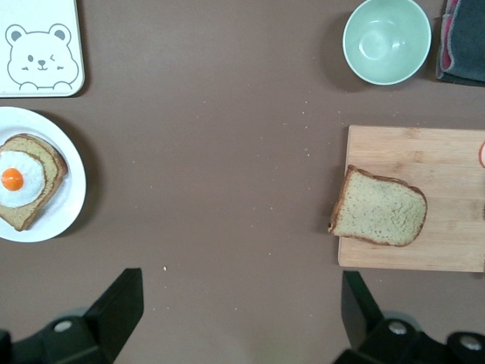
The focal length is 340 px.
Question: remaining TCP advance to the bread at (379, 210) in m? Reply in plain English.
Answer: The bread at (379, 210) is 0.363 meters ahead.

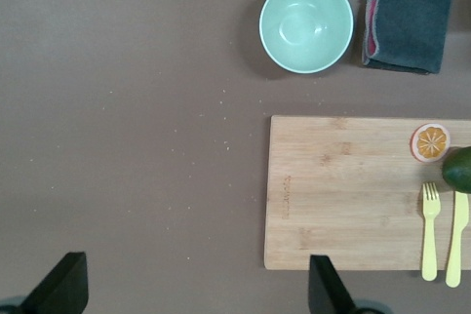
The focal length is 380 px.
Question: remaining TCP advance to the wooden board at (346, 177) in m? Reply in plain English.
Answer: The wooden board is 0.387 meters ahead.

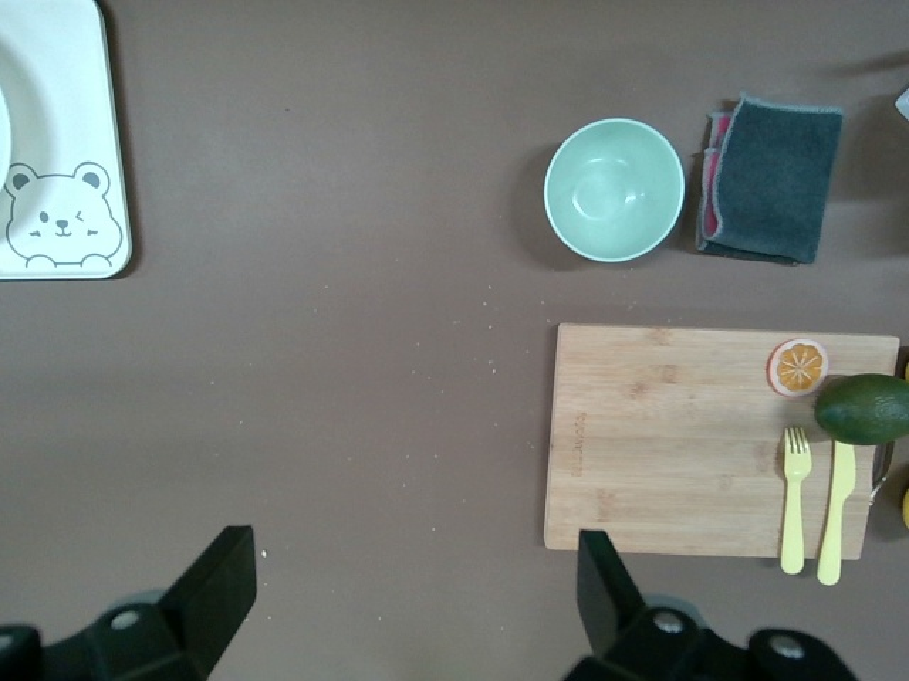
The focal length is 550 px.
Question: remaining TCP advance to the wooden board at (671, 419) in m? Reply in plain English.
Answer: The wooden board is 0.376 meters ahead.

